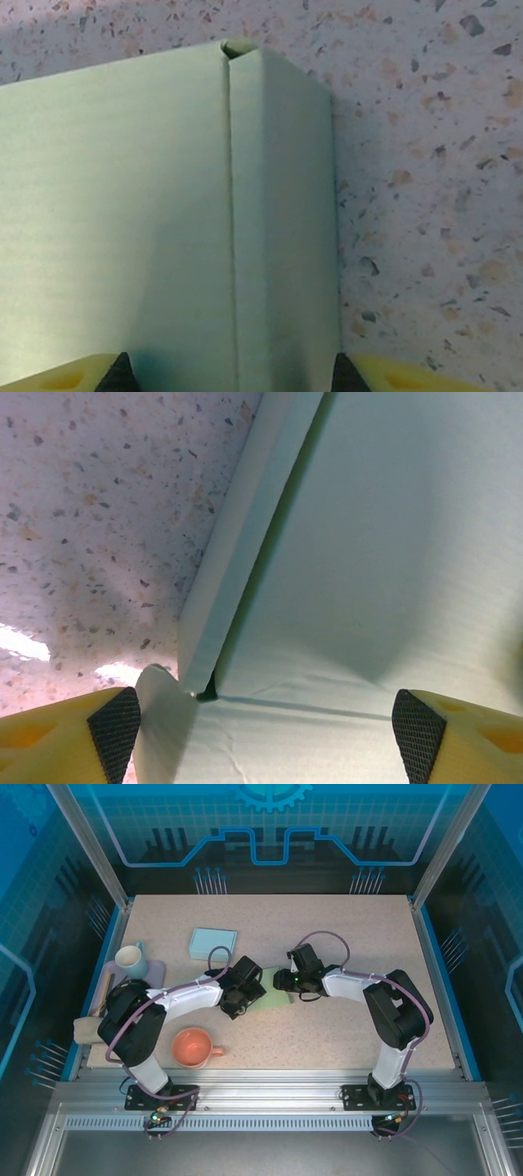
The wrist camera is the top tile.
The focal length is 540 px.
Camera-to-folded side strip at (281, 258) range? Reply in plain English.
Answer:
The distance from the camera to the folded side strip at (281, 258) is 3.5 in.
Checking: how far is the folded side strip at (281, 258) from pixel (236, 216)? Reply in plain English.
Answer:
The distance separating the folded side strip at (281, 258) and pixel (236, 216) is roughly 0.4 in.
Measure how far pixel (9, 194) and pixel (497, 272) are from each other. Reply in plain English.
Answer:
The direct distance between pixel (9, 194) and pixel (497, 272) works out to 3.8 in.
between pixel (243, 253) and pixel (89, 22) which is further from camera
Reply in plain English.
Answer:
For pixel (243, 253) versus pixel (89, 22), the deeper object is pixel (89, 22).
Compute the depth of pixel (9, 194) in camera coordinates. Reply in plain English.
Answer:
The distance between the camera and pixel (9, 194) comes out to 4.1 in.
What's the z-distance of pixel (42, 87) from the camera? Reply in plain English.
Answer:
From where the picture was taken, pixel (42, 87) is about 4.0 in away.
